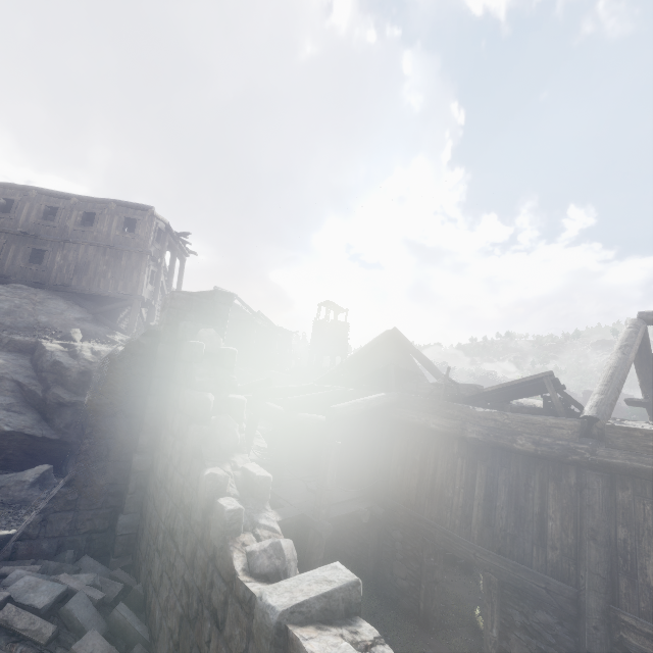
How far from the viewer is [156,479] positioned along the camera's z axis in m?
5.79

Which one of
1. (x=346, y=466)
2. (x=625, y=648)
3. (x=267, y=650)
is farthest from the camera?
(x=346, y=466)

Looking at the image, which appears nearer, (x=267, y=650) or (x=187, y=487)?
(x=267, y=650)

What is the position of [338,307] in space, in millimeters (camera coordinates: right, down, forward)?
(1455, -2341, 40500)

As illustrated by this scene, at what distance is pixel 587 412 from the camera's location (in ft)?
21.7

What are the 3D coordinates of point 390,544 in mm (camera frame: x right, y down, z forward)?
(1704, 5822, 8727)

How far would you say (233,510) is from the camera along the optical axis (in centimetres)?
346

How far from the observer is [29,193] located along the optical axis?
63.4 feet

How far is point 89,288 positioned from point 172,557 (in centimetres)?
1927

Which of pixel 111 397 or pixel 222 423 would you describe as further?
pixel 111 397

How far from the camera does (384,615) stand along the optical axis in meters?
7.58

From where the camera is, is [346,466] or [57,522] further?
[346,466]

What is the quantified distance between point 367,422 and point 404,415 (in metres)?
1.52

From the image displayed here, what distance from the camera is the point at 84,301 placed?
19234 mm

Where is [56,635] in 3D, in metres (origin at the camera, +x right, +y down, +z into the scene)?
(-3.35, 3.83, 4.05)

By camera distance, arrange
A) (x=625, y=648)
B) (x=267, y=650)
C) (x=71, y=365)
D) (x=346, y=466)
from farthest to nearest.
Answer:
(x=71, y=365), (x=346, y=466), (x=625, y=648), (x=267, y=650)

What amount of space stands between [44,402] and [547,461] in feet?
49.3

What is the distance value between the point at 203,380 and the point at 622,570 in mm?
7517

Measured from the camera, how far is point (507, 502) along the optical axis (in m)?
6.86

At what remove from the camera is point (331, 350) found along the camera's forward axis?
3862 cm

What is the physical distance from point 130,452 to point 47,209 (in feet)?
67.8

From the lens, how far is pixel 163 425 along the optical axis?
241 inches

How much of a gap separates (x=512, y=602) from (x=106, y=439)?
27.8 ft
